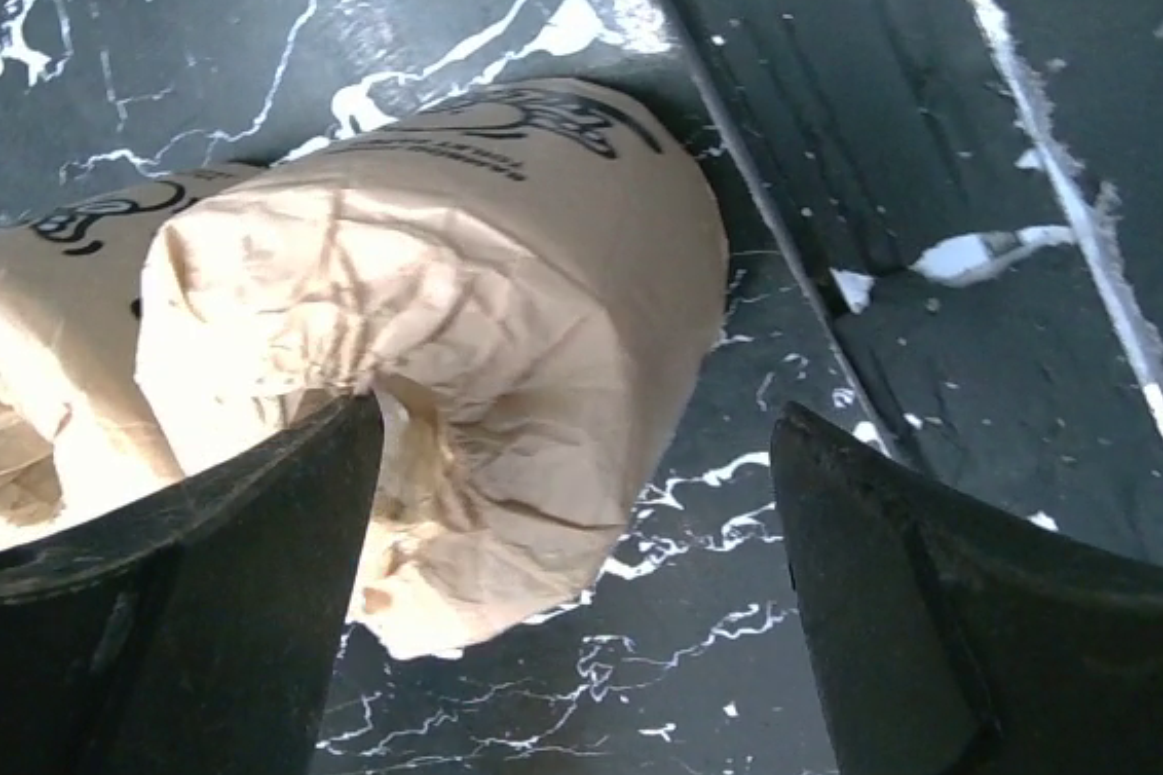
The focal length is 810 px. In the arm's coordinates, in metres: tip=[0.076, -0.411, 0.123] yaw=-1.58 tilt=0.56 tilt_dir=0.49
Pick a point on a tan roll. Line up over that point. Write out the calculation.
Tan roll: pixel (502, 262)
Where the gripper would land: (570, 420)
Error right in the image ≈ -0.007 m
Error up in the image ≈ 0.033 m
Image right, in the arm's axes = (cos(yaw), sin(yaw)) = (cos(-1.58), sin(-1.58)) = (-0.009, -1.000)
Image up, in the arm's axes = (-sin(yaw), cos(yaw)) = (1.000, -0.009)
Move = error right × image right + error up × image up = -0.007 × (-0.009, -1.000) + 0.033 × (1.000, -0.009) = (0.033, 0.007) m
Target = tip + move = (0.076, -0.411) + (0.033, 0.007) = (0.109, -0.404) m
Distance to move = √(0.033² + 0.007²) = 0.034 m
Lined up already (within 0.02 m)? 0.034 ≥ 0.02, so no
